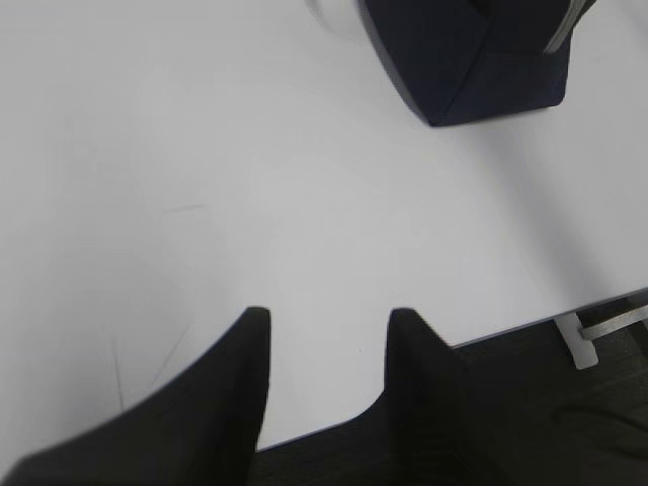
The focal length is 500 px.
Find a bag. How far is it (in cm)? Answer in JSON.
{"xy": [467, 61], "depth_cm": 42.7}
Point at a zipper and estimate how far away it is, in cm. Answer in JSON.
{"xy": [568, 27], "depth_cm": 41.7}
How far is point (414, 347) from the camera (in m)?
0.10
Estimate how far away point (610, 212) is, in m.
0.42
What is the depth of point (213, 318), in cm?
33.7
